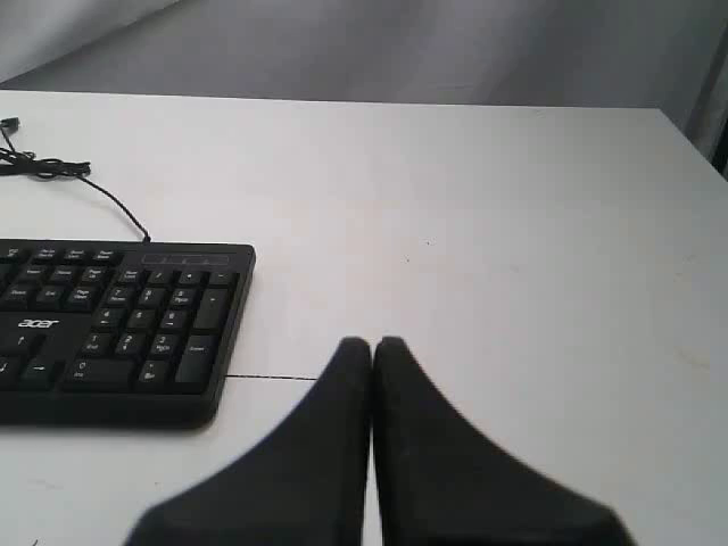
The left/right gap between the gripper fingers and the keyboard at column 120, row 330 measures 138 millimeters to the left.
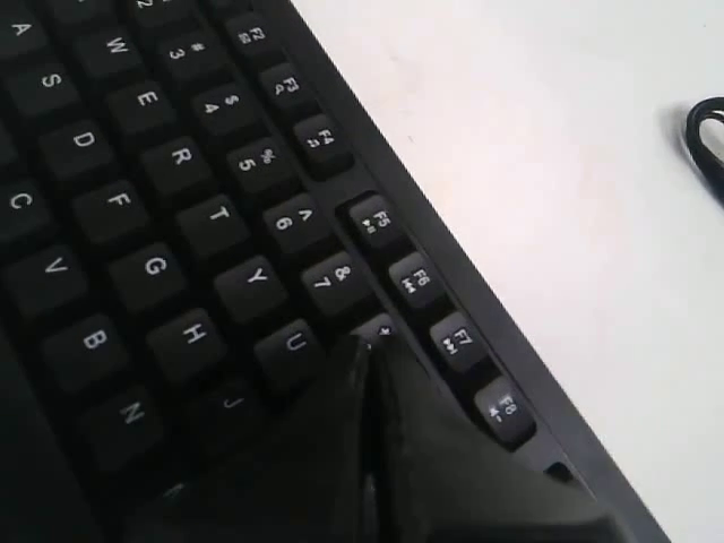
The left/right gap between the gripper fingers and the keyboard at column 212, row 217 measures 38 millimeters to the left.
